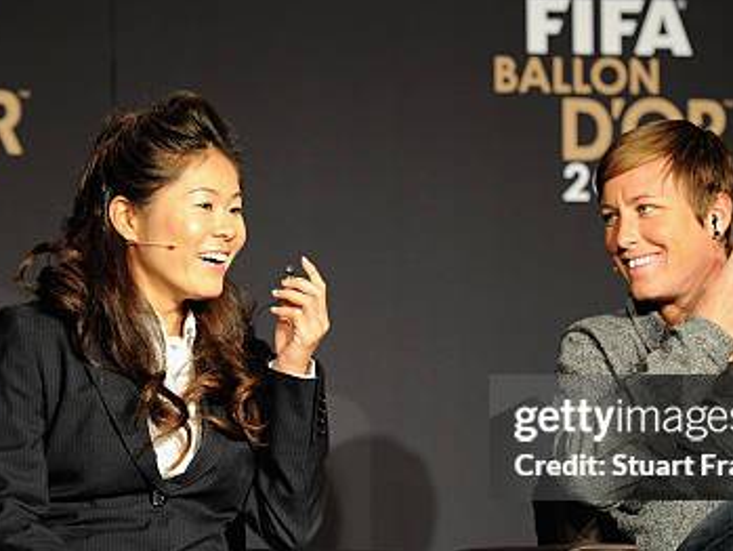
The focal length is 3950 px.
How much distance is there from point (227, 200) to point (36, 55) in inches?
105

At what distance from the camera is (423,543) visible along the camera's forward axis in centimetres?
897

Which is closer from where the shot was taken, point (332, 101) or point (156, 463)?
point (156, 463)

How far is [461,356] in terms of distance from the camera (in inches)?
358

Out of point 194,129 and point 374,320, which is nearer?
point 194,129

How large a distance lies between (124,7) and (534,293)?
1.16m

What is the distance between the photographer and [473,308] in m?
9.12

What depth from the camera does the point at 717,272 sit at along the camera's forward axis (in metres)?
6.75

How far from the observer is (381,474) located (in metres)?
8.99

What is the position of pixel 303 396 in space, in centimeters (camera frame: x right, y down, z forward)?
(-10, 19, 628)

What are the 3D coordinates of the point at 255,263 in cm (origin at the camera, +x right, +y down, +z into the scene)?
(-25, -3, 894)

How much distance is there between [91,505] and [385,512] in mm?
2905

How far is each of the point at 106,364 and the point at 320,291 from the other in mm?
369

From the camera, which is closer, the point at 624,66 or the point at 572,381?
the point at 572,381

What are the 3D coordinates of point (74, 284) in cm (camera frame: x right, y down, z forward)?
(-46, 2, 629)

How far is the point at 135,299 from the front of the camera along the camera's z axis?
6321 mm

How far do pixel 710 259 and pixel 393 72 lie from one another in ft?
8.34

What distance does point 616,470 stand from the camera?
6275 mm

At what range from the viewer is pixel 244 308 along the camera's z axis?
6559 millimetres

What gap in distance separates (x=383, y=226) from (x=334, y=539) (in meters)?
0.74

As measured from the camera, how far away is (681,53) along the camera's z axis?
932cm
